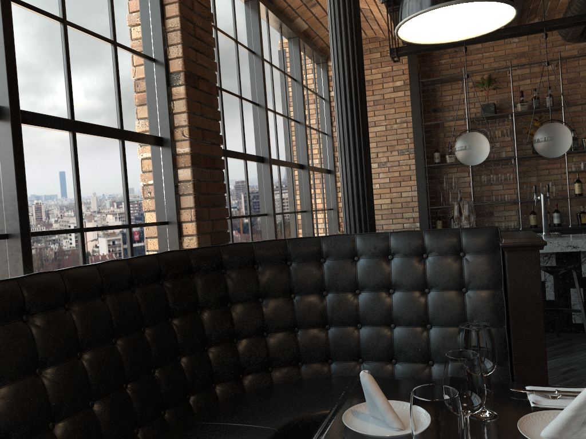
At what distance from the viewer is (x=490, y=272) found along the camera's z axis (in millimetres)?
2424

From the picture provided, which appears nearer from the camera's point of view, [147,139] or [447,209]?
[147,139]

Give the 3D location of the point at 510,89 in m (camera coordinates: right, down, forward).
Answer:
(2.92, -1.75, 6.82)

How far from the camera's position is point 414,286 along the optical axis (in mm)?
2536

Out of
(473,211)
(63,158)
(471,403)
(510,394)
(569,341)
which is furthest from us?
(473,211)

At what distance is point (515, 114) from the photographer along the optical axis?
6.81 metres

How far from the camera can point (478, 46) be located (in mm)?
6929

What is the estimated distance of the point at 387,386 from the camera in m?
1.65

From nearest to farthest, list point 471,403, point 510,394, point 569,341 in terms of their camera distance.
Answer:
point 471,403 < point 510,394 < point 569,341

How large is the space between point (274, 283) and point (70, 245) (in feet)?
3.43

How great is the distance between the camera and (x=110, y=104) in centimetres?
291

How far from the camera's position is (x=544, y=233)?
16.2ft

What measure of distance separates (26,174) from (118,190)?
0.64 m

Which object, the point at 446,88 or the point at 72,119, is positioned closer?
the point at 72,119

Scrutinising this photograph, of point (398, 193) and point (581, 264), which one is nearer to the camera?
point (581, 264)

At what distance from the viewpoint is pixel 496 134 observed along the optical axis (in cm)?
660

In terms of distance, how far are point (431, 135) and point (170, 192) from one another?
15.9 ft

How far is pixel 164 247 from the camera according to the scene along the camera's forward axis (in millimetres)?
3320

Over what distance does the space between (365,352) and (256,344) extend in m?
0.55

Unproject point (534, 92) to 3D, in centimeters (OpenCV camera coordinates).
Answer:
(311, -164, 653)

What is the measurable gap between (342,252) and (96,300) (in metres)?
1.27

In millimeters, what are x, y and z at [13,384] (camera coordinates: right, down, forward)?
(-824, 487, 1496)

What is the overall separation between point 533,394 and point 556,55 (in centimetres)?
640
